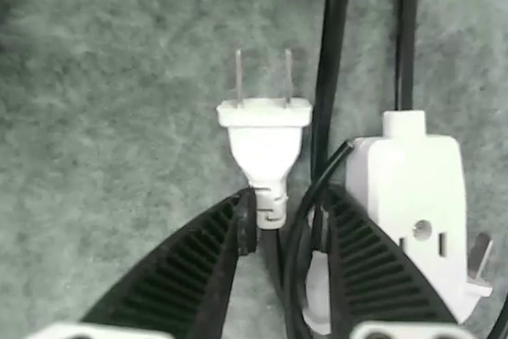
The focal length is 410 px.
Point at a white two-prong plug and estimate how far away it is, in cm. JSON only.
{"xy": [265, 127], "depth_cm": 11.4}
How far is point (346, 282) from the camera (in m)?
0.092
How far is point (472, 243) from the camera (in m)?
0.154
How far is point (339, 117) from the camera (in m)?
0.128
